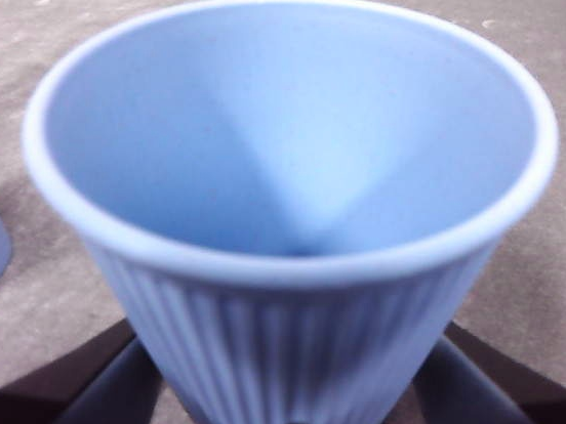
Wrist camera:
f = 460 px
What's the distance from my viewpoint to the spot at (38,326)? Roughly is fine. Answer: 18 cm
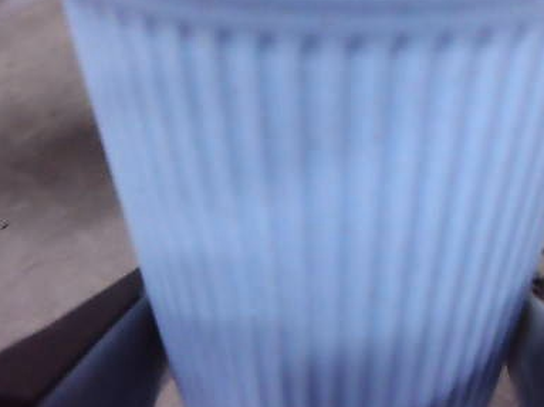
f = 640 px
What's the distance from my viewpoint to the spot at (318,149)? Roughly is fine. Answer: 6 cm
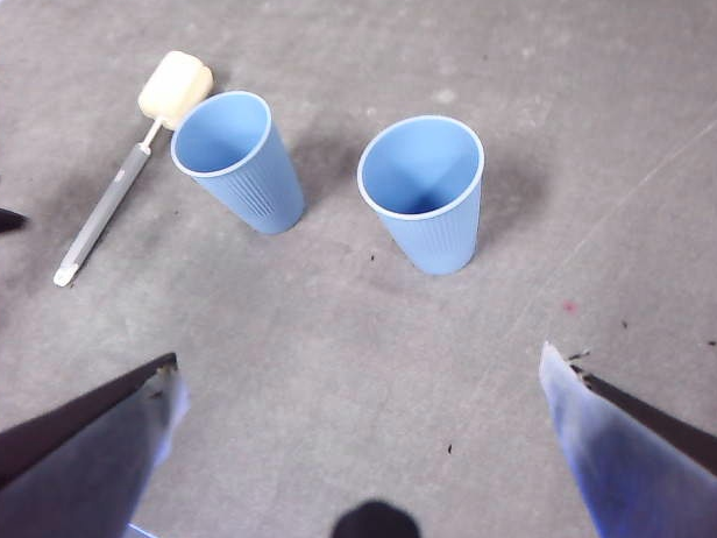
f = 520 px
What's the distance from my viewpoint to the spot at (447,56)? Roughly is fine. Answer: 52 cm
